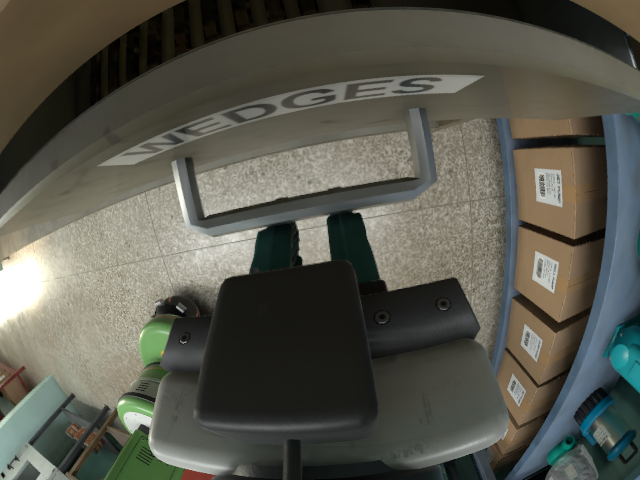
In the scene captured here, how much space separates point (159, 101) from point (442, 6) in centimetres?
19.3

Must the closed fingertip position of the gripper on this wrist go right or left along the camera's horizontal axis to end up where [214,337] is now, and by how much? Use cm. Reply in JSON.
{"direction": "left", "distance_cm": 1.6}

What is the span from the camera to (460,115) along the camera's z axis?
0.132 m

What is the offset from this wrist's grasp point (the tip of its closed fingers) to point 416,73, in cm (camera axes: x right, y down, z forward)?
(3.0, -2.8, -10.0)

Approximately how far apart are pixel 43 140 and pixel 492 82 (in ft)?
0.917

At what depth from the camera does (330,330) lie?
0.043 meters

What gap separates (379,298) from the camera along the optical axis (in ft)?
0.237

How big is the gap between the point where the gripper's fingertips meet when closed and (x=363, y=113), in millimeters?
69

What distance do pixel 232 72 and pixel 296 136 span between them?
9.4cm

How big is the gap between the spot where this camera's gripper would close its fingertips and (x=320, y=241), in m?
0.734

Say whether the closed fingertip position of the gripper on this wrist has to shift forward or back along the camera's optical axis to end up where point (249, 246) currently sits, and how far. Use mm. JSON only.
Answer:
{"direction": "forward", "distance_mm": 748}

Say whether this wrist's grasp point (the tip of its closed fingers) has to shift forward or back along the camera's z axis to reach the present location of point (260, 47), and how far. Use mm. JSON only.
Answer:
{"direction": "back", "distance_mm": 110}

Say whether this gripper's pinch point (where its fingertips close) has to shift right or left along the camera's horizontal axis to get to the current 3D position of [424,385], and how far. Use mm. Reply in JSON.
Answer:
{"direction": "right", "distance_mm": 28}

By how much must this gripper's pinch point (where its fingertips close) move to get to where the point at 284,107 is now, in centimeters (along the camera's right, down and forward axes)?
(-0.7, -2.5, -8.3)

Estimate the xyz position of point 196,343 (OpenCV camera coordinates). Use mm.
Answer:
(-38, 32, 70)

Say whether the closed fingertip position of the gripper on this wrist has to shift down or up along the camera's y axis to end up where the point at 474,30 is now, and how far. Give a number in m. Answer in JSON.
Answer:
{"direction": "up", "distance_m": 0.036}

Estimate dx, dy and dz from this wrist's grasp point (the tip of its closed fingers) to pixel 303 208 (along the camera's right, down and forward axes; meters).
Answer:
(-0.003, 0.003, -0.038)

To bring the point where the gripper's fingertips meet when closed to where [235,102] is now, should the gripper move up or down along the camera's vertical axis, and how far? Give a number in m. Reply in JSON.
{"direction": "up", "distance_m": 0.019}

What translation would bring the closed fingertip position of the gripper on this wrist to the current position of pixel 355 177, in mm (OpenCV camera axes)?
(120, -186, 674)

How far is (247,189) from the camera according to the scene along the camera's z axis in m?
0.853
